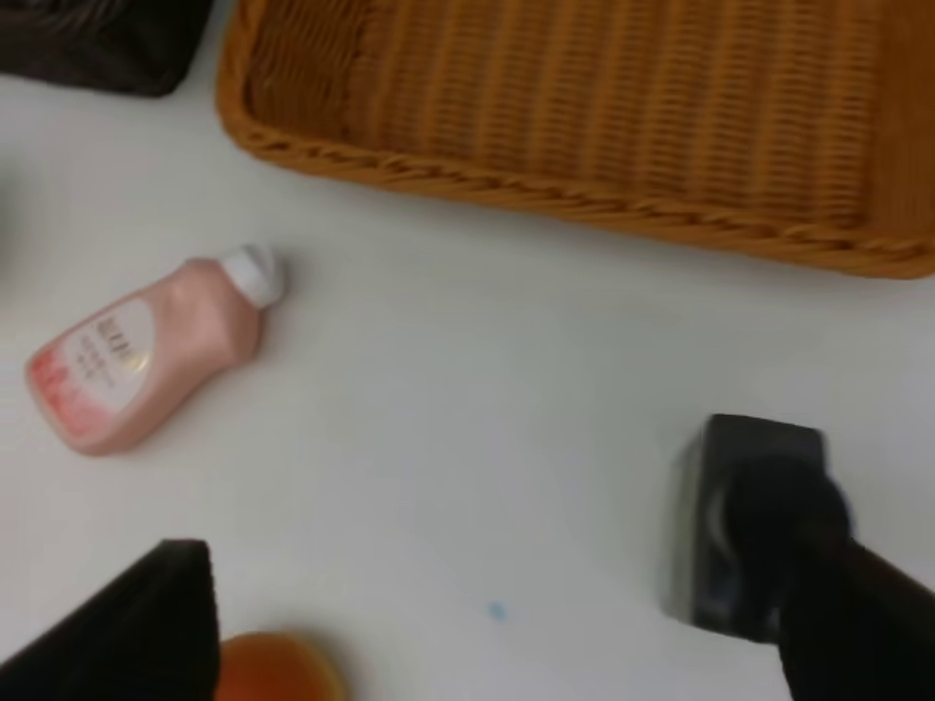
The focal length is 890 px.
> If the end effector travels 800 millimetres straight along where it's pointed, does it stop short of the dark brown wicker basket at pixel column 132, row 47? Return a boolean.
false
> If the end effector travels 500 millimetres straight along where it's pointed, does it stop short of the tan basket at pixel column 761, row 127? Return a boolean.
false
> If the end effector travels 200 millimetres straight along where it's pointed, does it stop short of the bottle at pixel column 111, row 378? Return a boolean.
true
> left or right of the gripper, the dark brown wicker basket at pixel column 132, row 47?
left
